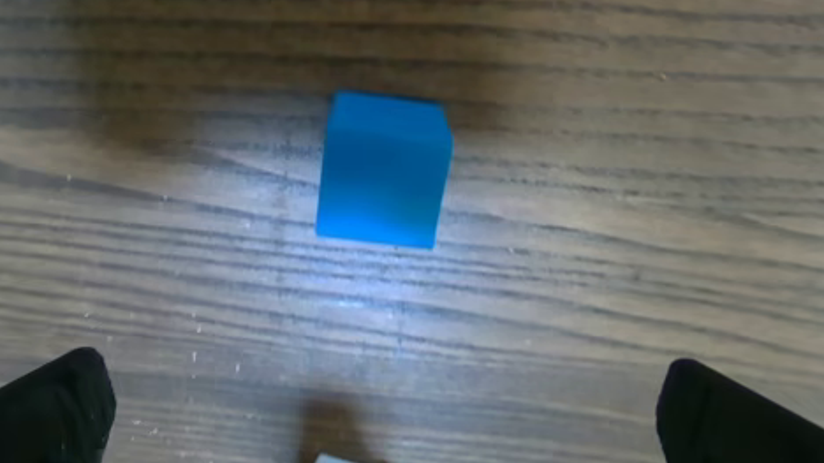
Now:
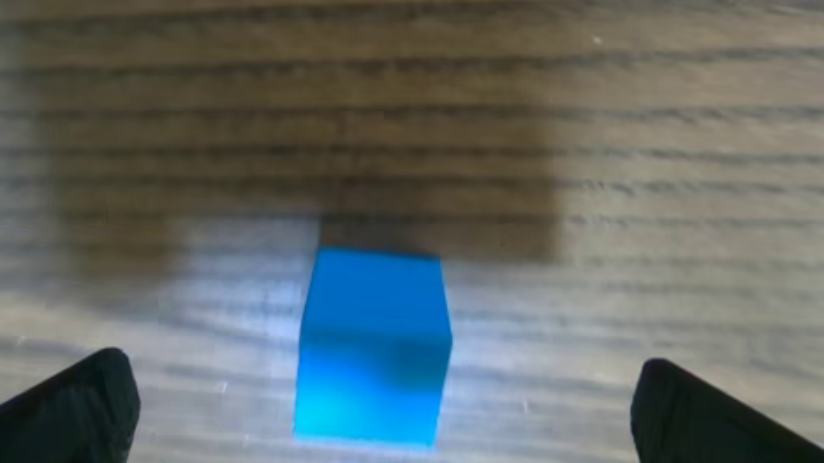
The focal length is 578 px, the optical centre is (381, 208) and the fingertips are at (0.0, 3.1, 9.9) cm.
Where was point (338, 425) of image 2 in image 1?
[356, 222]
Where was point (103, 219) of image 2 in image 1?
[148, 61]
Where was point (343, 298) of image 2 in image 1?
[362, 118]
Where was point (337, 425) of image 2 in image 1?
[354, 222]
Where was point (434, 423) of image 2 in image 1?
[432, 230]
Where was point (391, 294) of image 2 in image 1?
[401, 119]
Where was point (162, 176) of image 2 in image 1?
[204, 20]
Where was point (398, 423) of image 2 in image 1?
[404, 224]
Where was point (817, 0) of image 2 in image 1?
out of view
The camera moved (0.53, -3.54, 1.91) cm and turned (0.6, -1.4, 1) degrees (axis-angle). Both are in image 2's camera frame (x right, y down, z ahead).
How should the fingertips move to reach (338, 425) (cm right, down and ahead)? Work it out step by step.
Same point in image 1: (356, 222)
Lens distortion: small
Corrected for the turn = (356, 222) rotated by (-0.6, 1.4, -1) degrees = (370, 228)
Shift in y = 228 - 425 = -197 px
Pixels from centre = 228 - 208 = 20 px
Depth = (focal length * move down - pixels from centre * move ahead) / shift = (578 * (-3.54) - 20 * 1.91) / (-197) = (-2046.12 - 38.2) / (-197) = -2084.32 / (-197) = 10.6 cm
Right of the camera = (x - centre x) * depth / focal length = (338 - 381) * 10.6 / 578 = -0.8 cm
Down from the camera = (y - centre y) * depth / focal length = (425 - 208) * 10.6 / 578 = 4.0 cm
Offset = (right, down, depth) - fingertips = (-0.8, 4.0, 10.6) - (0.0, 3.1, 9.9) = (-0.8, 0.9, 0.7) cm
Between the fingers? maybe
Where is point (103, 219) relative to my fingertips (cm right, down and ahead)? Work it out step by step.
Same point in image 1: (148, 61)
Lens distortion: small
Corrected for the turn = (148, 61) rotated by (-0.6, 1.4, -1) degrees = (162, 73)
Shift in y = 73 - 219 = -146 px
Pixels from centre = 73 - 208 = -135 px
Depth = (focal length * move down - pixels from centre * move ahead) / shift = (578 * (-3.54) - (-135) * 1.91) / (-146) = (-2046.12 - (-257.85)) / (-146) = -1788.27 / (-146) = 12.2 cm
Right of the camera = (x - centre x) * depth / focal length = (103 - 381) * 12.2 / 578 = -5.9 cm
Down from the camera = (y - centre y) * depth / focal length = (219 - 208) * 12.2 / 578 = 0.2 cm
Offset = (right, down, depth) - fingertips = (-5.9, 0.2, 12.2) - (0.0, 3.1, 9.9) = (-5.9, -2.9, 2.3) cm
Between the fingers? no
